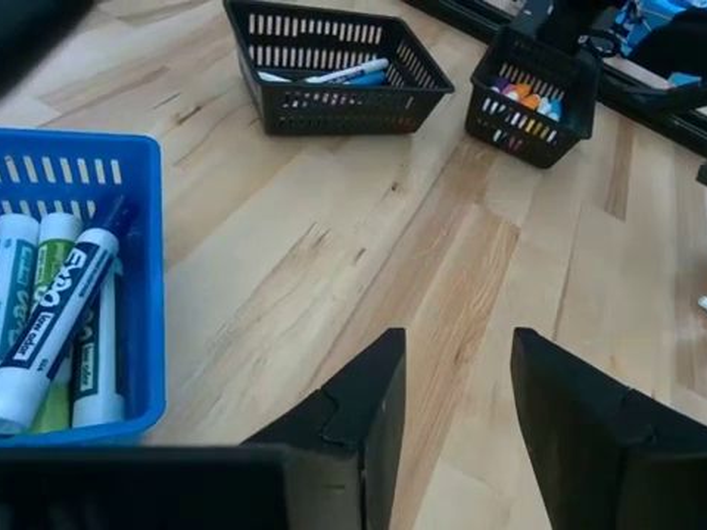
1. find the forward offset of the pale green marker located at (59,227) from the fingertips along the gripper's pointing direction
Roughly 5.2 inches.
2. Is the gripper currently to the right of the pale green marker located at (59,227), so that it must move left? Write 1 for yes and 0 for no.
1
3. what depth is the blue basket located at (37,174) at
Looks like 9.1 inches.
4. What move in the plane at right angles to the fingers makes the tool tip face the blue basket head-on?
7.8 inches left and 0.8 inches up should do it.
